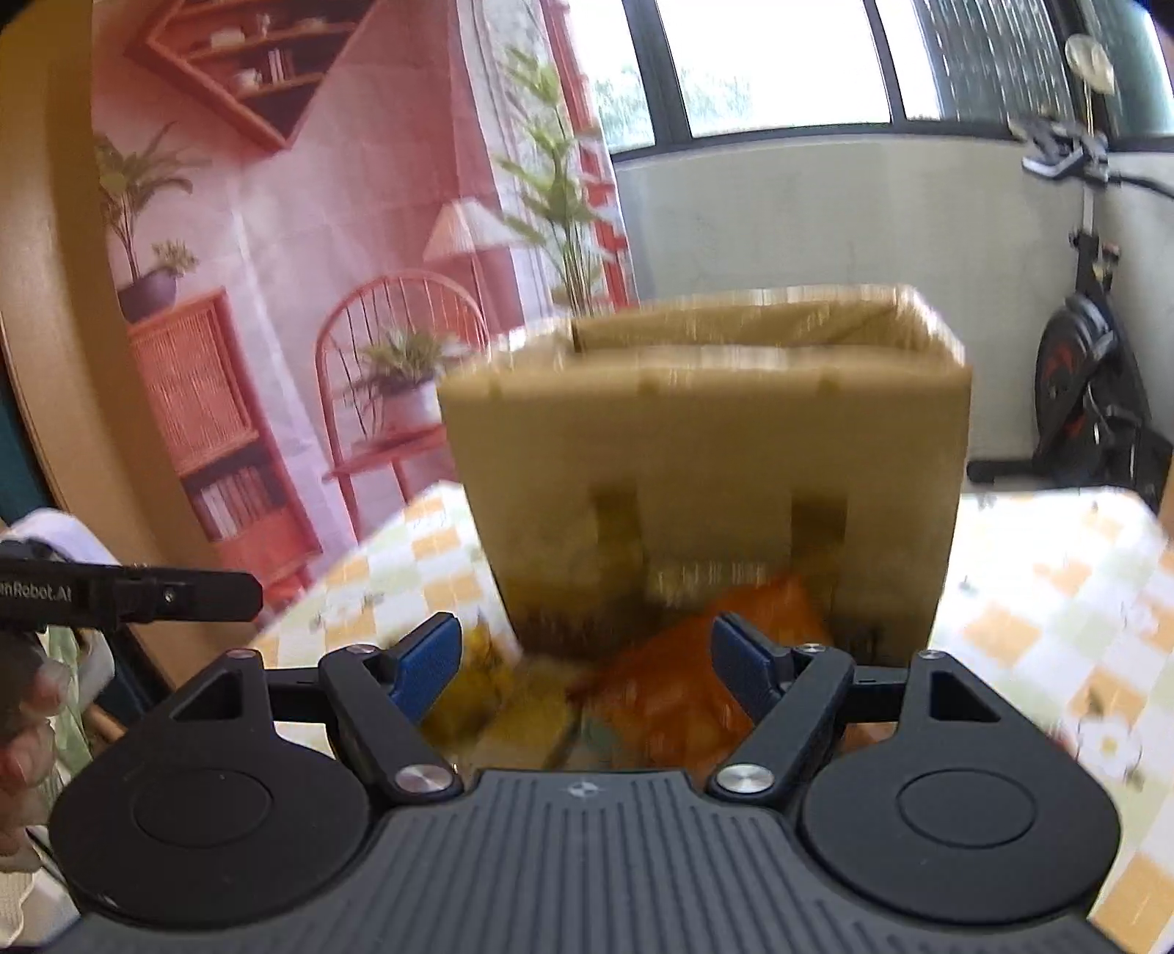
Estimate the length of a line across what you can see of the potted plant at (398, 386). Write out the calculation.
True size ≈ 22.5 cm
Edges: (392, 436), (406, 329)
Size in pixels = √((406 − 392)² + (436 − 329)²) = 108 px
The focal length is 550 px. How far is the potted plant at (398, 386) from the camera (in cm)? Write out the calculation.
Distance from the camera = focal length × true size / size in pixels = 550 × 22.5 / 108 = 114.6 cm
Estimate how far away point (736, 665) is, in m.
0.114
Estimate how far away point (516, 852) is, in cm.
4.5
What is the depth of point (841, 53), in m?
1.144
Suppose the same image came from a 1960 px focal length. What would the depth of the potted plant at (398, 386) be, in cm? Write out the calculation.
Distance from the camera = focal length × true size / size in pixels = 1960 × 22.5 / 108 = 408.3 cm
